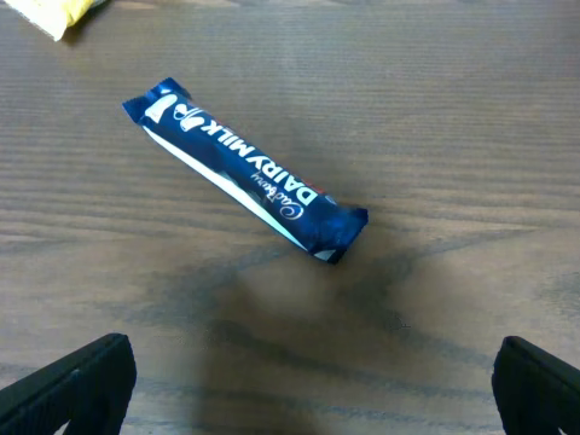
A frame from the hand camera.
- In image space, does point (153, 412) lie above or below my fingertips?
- Below
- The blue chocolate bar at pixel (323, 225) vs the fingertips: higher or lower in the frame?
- Higher
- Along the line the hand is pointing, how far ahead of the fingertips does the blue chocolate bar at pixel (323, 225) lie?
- Approx. 3.9 in
